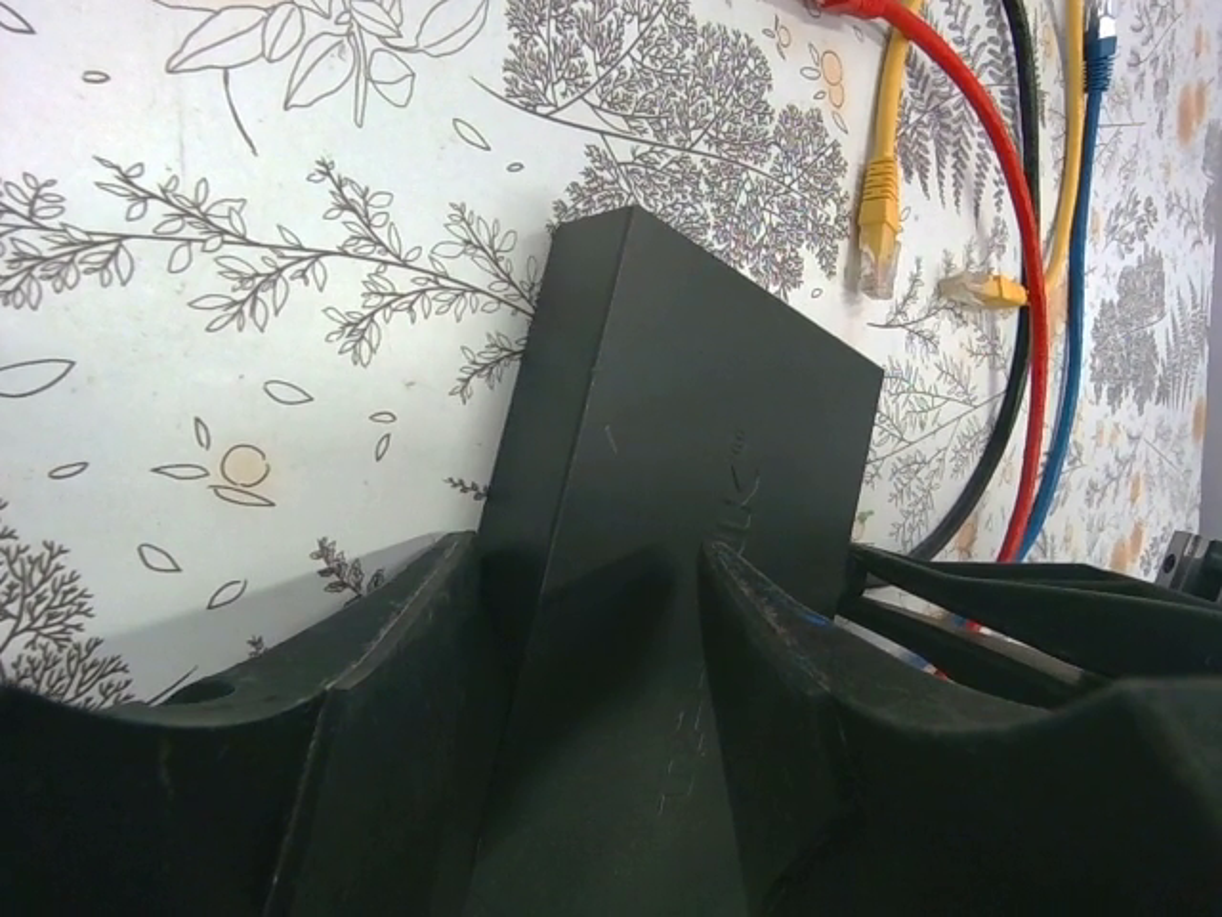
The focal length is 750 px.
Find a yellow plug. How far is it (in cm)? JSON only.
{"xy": [881, 190], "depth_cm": 23.5}
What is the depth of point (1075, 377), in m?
0.377
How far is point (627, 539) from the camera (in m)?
0.146
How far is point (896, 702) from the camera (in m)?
0.070
